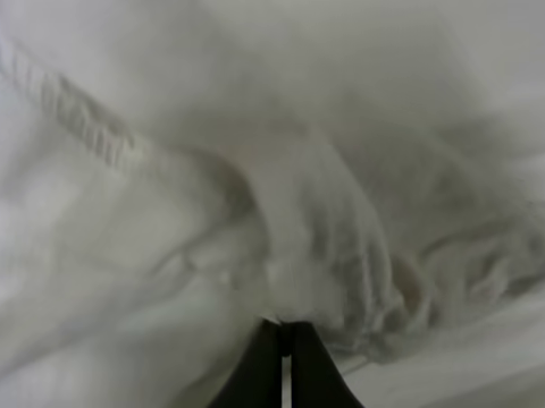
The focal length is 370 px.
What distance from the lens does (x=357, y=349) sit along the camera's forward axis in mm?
110

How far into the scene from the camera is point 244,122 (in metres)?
0.09

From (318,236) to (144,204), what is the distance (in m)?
0.04

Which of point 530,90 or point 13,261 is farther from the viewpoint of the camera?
point 530,90

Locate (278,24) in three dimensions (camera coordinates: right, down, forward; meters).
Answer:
(0.001, -0.041, 0.084)

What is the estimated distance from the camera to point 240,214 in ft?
0.30

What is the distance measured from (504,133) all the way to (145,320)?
11.4 centimetres

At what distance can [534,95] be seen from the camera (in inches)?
4.22

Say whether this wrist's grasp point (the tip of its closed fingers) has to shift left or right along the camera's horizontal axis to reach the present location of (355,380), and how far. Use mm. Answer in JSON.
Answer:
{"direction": "right", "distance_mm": 22}

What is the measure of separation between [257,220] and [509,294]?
93 millimetres

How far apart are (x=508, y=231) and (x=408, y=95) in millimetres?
58

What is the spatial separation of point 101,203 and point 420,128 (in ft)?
0.27

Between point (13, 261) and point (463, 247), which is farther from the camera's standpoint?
point (463, 247)

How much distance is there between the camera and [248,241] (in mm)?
92

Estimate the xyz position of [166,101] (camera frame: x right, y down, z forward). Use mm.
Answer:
(-23, -23, 82)

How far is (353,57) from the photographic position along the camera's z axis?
0.296 ft

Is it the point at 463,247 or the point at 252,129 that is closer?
the point at 252,129

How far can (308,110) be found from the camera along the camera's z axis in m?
0.09

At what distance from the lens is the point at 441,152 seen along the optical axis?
0.338 feet

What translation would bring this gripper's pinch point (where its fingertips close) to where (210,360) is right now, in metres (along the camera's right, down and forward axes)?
(-0.020, 0.007, 0.002)

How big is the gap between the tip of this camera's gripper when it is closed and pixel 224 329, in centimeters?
1.6

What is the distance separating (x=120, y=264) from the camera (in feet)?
0.28

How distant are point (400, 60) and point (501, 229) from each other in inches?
2.53

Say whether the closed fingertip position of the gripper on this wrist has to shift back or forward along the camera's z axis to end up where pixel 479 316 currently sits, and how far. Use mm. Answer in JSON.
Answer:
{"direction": "forward", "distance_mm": 25}

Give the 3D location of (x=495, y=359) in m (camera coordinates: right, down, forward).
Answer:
(0.080, 0.056, 0.128)
